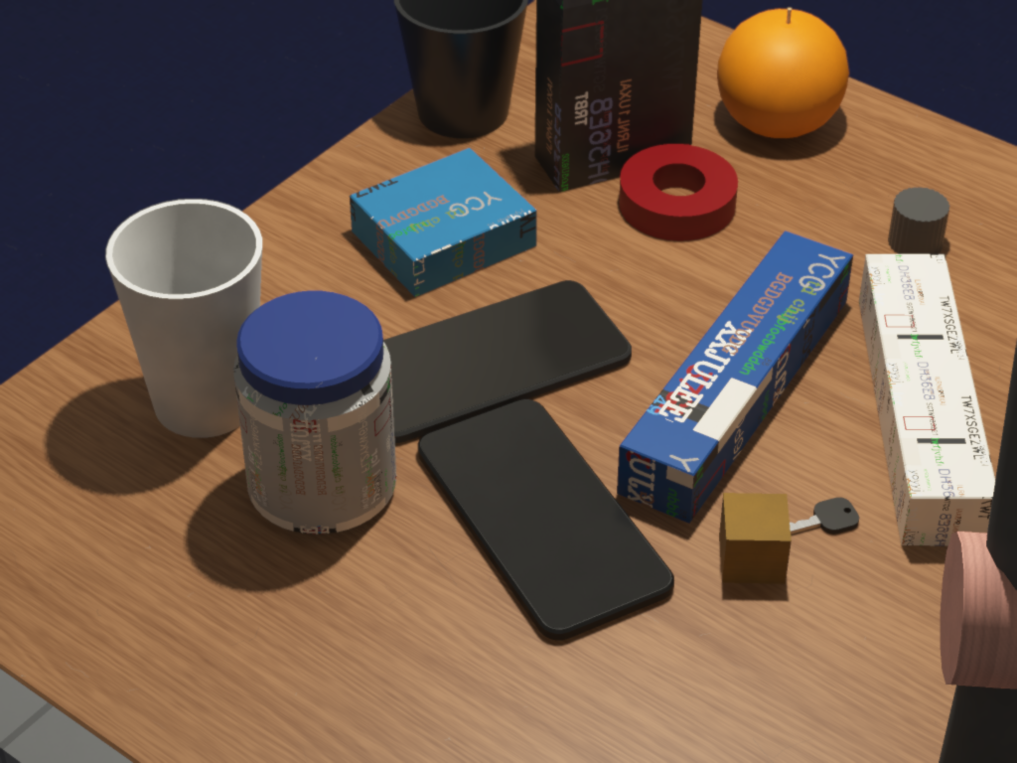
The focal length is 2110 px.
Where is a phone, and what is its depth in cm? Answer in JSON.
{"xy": [545, 520], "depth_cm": 108.2}
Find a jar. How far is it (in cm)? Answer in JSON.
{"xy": [316, 411], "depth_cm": 102.3}
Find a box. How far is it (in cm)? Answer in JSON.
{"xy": [925, 398], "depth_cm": 110.7}
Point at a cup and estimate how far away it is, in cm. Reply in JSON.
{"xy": [188, 325], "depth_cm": 106.9}
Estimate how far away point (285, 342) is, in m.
1.03
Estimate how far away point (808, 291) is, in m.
1.17
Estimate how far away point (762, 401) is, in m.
1.13
